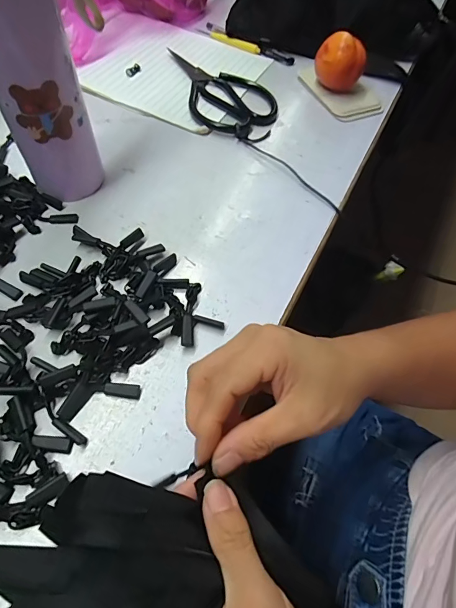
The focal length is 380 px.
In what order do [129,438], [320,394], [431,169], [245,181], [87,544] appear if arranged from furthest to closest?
1. [431,169]
2. [245,181]
3. [129,438]
4. [320,394]
5. [87,544]

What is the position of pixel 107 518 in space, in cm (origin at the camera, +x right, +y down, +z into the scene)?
(-5.1, 8.8, 16.5)

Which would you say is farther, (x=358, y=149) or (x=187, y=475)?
(x=358, y=149)

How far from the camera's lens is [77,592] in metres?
0.152

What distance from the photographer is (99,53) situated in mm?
463

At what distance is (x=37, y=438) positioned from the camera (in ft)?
0.802

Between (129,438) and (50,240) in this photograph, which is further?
(50,240)

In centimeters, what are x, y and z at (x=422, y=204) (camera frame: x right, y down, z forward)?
(107.4, -56.2, 208.4)

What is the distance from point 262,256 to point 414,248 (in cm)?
213.1

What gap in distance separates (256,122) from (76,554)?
0.409 m

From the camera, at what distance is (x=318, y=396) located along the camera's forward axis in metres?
0.207

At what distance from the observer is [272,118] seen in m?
0.418

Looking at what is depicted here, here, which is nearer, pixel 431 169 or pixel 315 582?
pixel 315 582

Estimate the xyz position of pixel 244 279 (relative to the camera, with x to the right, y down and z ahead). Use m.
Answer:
(0.014, -0.022, 0.319)

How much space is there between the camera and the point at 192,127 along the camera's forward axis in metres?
0.404

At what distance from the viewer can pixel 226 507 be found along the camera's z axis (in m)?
0.200

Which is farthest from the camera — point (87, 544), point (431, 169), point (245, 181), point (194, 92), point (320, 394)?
point (431, 169)

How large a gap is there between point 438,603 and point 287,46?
0.570 metres

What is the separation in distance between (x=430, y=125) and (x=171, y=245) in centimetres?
190.3

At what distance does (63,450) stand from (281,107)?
41.2 centimetres

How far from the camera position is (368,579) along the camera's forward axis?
0.283 metres

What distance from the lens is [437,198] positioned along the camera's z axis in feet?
6.737

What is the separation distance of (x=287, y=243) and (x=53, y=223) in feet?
0.697
